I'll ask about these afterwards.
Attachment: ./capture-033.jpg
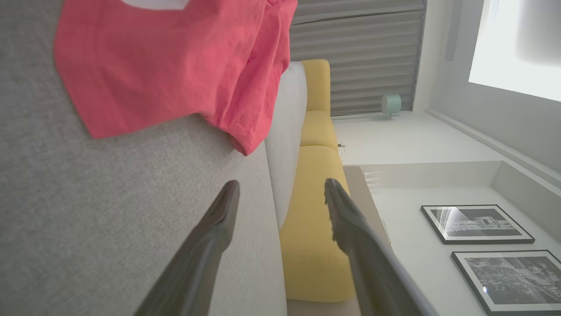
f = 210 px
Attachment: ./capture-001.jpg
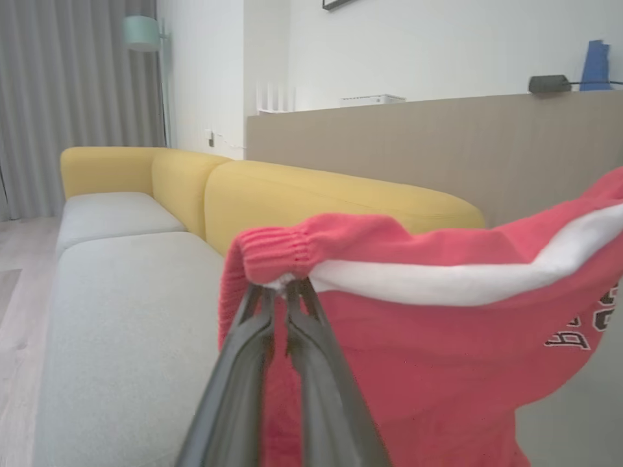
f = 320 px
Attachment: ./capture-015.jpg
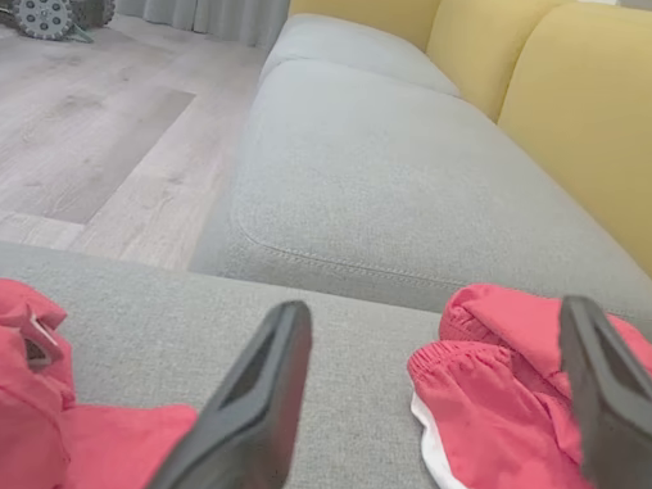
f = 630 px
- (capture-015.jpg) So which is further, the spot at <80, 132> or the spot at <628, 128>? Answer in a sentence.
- It would be the spot at <80, 132>.
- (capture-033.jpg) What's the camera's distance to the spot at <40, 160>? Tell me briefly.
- Around 9.7 cm.
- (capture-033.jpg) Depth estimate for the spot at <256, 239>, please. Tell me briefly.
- Approximately 36.4 cm.
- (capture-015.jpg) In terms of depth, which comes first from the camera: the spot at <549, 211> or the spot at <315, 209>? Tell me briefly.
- The spot at <315, 209>, I think.
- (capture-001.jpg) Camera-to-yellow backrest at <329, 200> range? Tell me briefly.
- Depth: 79.0 cm.
